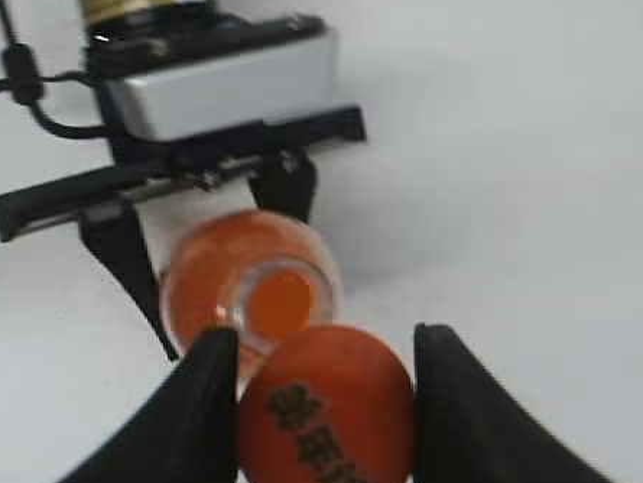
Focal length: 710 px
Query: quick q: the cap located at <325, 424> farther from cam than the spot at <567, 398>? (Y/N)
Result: N
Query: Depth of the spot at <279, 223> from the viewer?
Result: About 0.242 meters
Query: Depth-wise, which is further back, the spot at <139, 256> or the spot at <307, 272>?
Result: The spot at <139, 256>
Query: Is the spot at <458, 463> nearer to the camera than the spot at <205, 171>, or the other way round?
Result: The spot at <458, 463>
